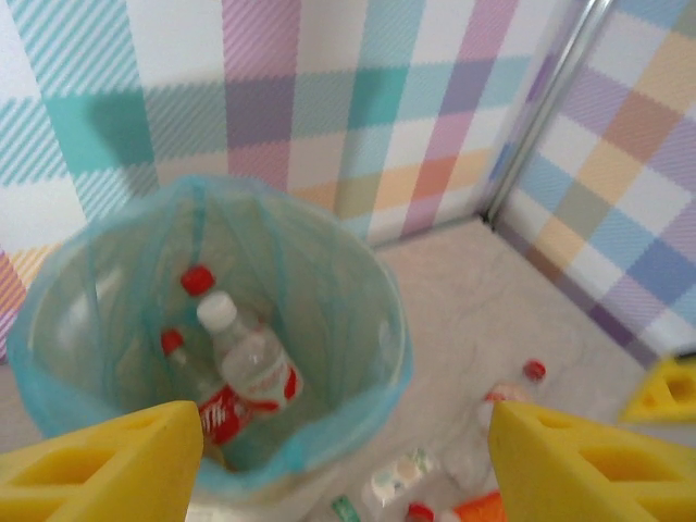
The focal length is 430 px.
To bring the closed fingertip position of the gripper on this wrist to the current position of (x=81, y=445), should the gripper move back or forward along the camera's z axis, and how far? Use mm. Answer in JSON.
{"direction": "back", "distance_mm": 23}

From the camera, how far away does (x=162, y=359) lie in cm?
45.4

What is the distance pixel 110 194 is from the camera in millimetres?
494

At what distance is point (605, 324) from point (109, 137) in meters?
0.893

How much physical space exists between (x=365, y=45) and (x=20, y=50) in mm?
361

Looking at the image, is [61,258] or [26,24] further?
[26,24]

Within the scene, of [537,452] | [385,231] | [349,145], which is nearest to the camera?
[537,452]

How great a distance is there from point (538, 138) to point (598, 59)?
0.164m

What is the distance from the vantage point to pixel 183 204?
38.4cm

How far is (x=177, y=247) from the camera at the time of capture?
1.348ft

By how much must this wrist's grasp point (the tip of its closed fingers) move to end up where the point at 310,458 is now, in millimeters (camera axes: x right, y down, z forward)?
(-19, 78, 153)

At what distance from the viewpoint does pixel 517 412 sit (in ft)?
0.266

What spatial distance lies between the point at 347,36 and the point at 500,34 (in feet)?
0.900

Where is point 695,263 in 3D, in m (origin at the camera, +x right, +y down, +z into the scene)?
(0.564, 0.002, 0.674)

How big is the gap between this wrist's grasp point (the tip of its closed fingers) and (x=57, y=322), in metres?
0.285

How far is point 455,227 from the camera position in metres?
0.909

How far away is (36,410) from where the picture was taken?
0.241 m

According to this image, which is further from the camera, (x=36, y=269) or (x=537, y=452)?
(x=36, y=269)

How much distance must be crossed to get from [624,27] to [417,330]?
1.908 ft

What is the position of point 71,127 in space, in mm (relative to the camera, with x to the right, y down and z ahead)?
(-272, -135, 424)

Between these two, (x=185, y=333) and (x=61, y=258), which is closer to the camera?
(x=61, y=258)

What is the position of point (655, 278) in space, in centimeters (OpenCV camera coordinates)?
(54.3, 2.9, 73.2)

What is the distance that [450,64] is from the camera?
62.9cm

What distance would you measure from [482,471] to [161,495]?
0.576 metres

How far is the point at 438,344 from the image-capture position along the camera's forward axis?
689mm

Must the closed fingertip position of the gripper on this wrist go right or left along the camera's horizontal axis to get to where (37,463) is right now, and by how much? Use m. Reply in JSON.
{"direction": "left", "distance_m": 0.048}

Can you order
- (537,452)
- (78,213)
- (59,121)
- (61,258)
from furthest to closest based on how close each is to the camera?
(78,213)
(59,121)
(61,258)
(537,452)
